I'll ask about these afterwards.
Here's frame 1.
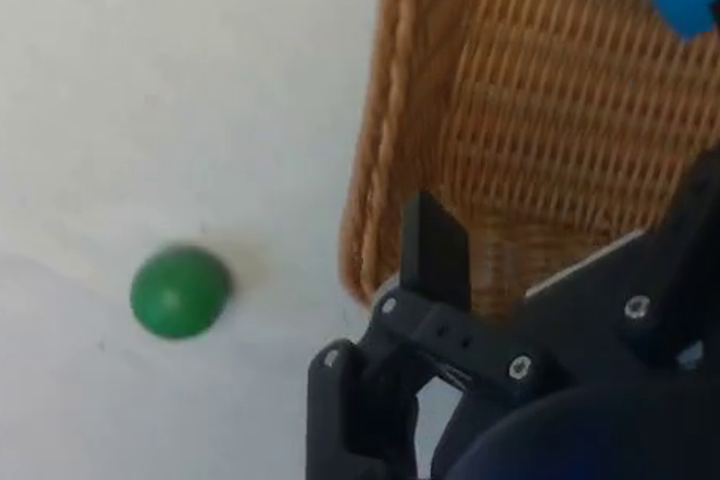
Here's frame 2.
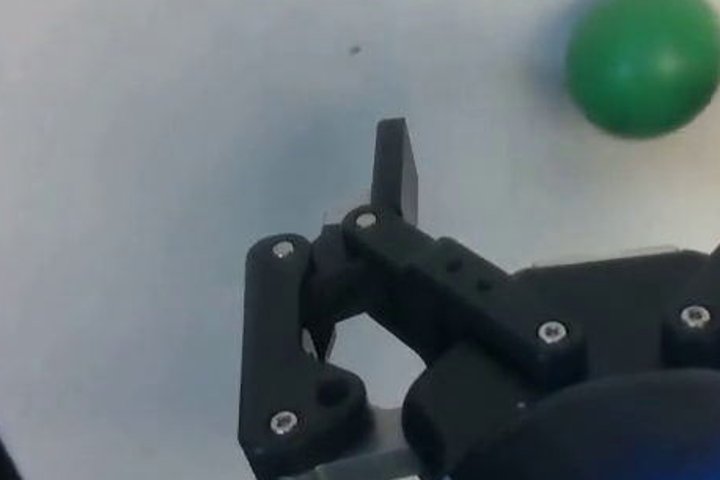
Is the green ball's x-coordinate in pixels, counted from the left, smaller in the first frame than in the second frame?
Yes.

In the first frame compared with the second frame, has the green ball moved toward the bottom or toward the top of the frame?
Toward the bottom.

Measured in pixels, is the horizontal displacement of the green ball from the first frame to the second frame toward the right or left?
Right.

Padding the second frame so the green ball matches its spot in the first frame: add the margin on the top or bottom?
Top.

